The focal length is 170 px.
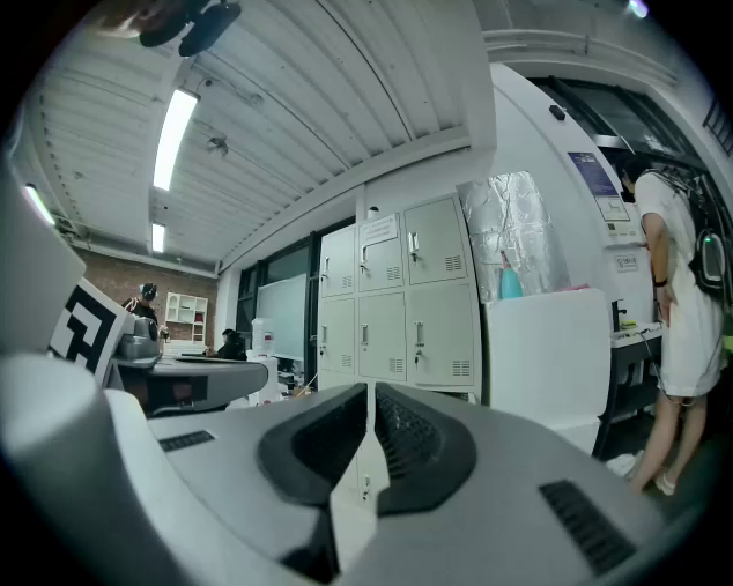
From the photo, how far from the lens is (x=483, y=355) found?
23.43 inches

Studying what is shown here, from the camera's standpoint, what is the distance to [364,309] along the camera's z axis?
906mm

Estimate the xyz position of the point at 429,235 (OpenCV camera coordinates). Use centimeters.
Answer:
(30.0, -27.7, 78.4)

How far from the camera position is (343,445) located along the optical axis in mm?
76

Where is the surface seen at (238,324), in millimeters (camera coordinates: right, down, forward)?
(-2828, 681, 3360)

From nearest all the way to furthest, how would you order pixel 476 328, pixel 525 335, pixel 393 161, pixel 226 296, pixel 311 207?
pixel 525 335 → pixel 476 328 → pixel 393 161 → pixel 311 207 → pixel 226 296

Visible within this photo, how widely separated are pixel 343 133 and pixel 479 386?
6.862 feet

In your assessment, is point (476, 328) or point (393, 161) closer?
point (476, 328)

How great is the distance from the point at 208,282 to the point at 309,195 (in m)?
3.669

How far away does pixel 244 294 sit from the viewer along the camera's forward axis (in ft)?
11.285

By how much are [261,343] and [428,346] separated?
191.3 centimetres

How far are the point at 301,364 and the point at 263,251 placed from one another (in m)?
2.153

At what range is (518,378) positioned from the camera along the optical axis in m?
0.454

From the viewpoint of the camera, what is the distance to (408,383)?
0.719 meters

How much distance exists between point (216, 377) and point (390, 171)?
2.010 metres

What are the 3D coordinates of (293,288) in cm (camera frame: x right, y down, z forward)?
(-108.3, -6.9, 247.6)

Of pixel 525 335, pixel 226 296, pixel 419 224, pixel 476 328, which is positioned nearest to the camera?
pixel 525 335

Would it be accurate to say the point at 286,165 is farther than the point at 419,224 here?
Yes

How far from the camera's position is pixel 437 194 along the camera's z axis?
127.4 cm

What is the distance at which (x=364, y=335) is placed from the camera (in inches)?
34.69

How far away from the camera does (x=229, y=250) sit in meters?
3.266

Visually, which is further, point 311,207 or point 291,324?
point 291,324

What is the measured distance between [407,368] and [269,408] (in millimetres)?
763
